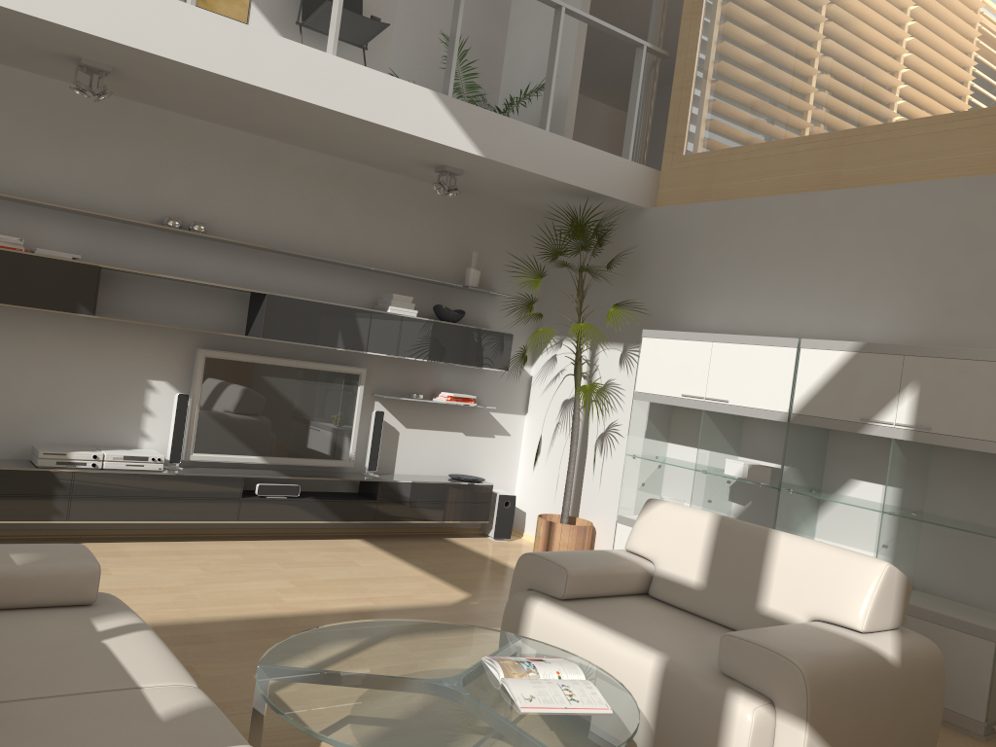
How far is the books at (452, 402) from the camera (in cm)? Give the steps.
Endpoints: (432, 399), (476, 406)
Physical span ≈ 34.7 cm
Span in pixels = sqrt((476 - 432)^2 + (406 - 399)^2) = 45 px
Focal length ≈ 860 px
Depth = focal length * physical span / span in pixels = 860 * 34.7 / 45 = 663.2 cm
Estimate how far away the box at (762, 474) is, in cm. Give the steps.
Endpoints: (747, 472), (781, 478)
Physical span ≈ 20.0 cm
Span in pixels = sqrt((781 - 747)^2 + (478 - 472)^2) = 35 px
Depth = focal length * physical span / span in pixels = 860 * 20.0 / 35 = 491.4 cm
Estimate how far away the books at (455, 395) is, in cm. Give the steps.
Endpoints: (438, 394), (476, 397)
Physical span ≈ 29.4 cm
Span in pixels = sqrt((476 - 438)^2 + (397 - 394)^2) = 38 px
Depth = focal length * physical span / span in pixels = 860 * 29.4 / 38 = 665.4 cm
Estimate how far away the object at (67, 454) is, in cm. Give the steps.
Endpoints: (32, 452), (103, 455)
Physical span ≈ 41.9 cm
Span in pixels = sqrt((103 - 32)^2 + (455 - 452)^2) = 71 px
Depth = focal length * physical span / span in pixels = 860 * 41.9 / 71 = 507.5 cm
